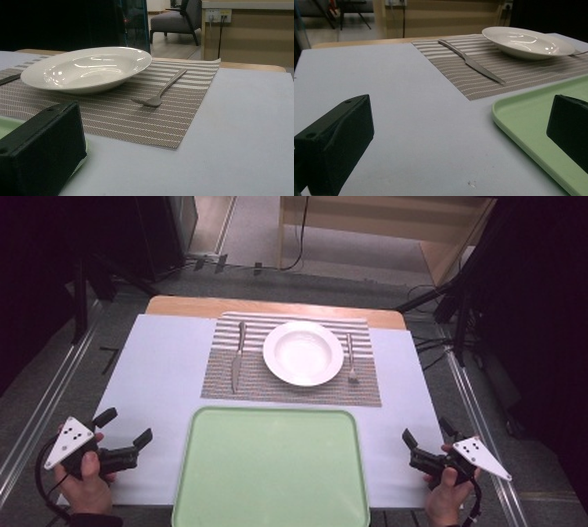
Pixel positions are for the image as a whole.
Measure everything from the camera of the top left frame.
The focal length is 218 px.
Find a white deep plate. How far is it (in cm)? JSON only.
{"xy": [86, 68], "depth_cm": 42.7}
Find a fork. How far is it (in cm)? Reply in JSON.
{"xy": [154, 102], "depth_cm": 31.6}
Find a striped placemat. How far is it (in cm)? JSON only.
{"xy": [128, 112], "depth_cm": 29.8}
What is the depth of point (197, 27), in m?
3.251
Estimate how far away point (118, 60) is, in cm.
43.0
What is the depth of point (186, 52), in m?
3.116
